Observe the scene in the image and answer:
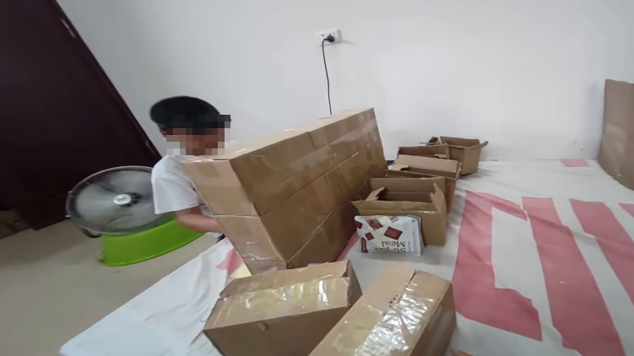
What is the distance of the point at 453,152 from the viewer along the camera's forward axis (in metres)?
0.96

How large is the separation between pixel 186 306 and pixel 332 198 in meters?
0.46

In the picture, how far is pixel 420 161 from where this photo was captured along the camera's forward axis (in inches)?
34.25

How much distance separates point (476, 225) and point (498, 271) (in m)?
0.20

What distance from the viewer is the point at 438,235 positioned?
631mm

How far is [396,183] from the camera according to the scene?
0.71 meters

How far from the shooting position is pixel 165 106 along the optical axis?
1.12 m

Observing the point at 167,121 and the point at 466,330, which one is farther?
the point at 167,121

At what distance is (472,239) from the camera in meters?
0.63

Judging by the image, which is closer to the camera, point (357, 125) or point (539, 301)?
point (539, 301)

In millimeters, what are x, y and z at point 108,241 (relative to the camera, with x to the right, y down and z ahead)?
(-1368, 555, 2391)

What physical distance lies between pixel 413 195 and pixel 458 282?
29.2 cm

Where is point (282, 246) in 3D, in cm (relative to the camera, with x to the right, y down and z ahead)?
(-5.6, 17.1, 56.5)

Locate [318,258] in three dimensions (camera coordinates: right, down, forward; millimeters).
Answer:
(13, 246, 668)

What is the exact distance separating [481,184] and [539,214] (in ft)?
0.91

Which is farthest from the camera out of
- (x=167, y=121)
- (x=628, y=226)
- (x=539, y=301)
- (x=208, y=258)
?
(x=167, y=121)

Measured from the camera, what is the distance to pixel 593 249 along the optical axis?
1.560 feet

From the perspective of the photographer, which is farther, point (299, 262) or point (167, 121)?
point (167, 121)

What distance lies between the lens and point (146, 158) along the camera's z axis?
2.81 metres

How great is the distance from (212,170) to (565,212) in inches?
34.90

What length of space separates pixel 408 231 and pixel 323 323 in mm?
306

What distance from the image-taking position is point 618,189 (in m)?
0.63

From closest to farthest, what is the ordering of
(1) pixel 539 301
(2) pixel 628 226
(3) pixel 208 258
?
(1) pixel 539 301 < (2) pixel 628 226 < (3) pixel 208 258
